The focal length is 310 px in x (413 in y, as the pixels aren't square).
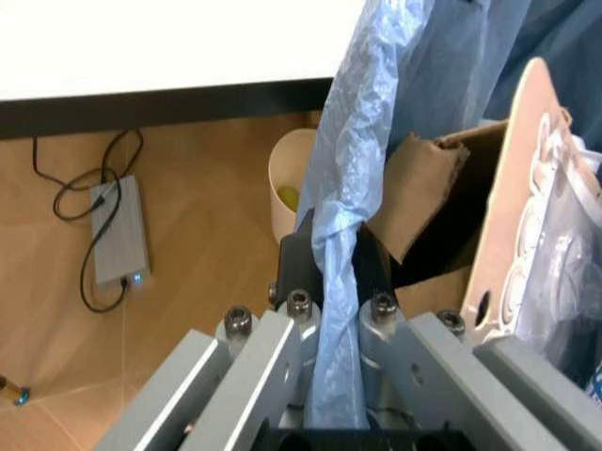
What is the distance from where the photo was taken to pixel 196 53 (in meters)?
0.19

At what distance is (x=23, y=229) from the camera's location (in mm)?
887

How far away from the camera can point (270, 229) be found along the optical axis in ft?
3.30

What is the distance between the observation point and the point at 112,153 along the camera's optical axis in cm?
101.5

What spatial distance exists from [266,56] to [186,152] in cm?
94.6

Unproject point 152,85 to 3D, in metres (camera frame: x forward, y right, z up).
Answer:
(0.195, -0.093, 0.068)

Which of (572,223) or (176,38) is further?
(176,38)

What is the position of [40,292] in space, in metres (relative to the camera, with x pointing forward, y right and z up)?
(0.836, -0.709, -0.137)

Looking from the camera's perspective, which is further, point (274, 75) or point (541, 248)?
point (274, 75)

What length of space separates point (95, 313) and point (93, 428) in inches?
8.75

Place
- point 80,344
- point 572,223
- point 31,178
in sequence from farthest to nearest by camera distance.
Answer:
point 31,178 → point 80,344 → point 572,223

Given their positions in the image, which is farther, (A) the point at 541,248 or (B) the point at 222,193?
(B) the point at 222,193

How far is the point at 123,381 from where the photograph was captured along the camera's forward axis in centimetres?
79.4

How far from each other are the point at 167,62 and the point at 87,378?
2.767ft

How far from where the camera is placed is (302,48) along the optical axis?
20.3 cm

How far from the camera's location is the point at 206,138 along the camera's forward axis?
109.5cm

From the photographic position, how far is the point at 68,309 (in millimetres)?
831

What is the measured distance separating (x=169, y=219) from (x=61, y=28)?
0.83 meters

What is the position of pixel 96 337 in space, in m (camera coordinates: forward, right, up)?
(0.819, -0.545, -0.225)

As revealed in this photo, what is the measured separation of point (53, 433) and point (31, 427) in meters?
0.05

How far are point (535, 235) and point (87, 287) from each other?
1.02 metres

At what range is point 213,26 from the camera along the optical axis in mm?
200

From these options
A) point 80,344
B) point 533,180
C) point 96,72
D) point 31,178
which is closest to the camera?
point 533,180
